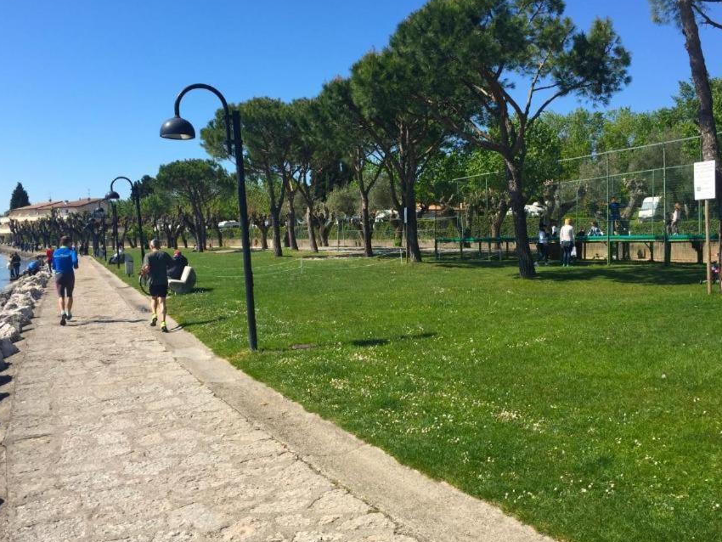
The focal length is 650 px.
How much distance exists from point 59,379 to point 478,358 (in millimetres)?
5418

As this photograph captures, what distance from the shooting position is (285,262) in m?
32.6

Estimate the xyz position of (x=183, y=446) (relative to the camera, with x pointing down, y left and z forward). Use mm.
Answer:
(1521, 1542, 5638)

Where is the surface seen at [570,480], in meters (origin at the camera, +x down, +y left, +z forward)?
(1.40, -1.40, 4.28)

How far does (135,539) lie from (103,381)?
4.72 m

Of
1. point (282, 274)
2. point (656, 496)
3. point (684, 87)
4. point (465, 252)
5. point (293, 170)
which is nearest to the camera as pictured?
point (656, 496)

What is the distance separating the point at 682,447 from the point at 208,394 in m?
4.89

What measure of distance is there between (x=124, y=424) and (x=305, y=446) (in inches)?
80.7

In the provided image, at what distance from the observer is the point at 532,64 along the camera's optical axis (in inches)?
773

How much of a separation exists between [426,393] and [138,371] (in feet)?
14.0

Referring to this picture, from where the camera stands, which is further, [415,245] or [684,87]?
[684,87]

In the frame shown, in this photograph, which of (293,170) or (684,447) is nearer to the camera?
(684,447)

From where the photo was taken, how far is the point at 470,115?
23.9 metres

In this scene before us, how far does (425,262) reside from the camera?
2752 cm

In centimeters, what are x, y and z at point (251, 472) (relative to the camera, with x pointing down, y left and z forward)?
(155, 84, 497)

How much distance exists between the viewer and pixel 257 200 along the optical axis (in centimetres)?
6875

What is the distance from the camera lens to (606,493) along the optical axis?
4064 millimetres

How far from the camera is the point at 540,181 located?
1805 inches

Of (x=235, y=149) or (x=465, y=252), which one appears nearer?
(x=235, y=149)

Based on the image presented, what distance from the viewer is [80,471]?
515 centimetres

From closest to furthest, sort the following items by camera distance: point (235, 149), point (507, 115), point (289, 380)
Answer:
point (289, 380) → point (235, 149) → point (507, 115)

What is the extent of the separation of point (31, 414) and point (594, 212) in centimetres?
2172

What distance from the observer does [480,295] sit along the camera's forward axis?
48.1ft
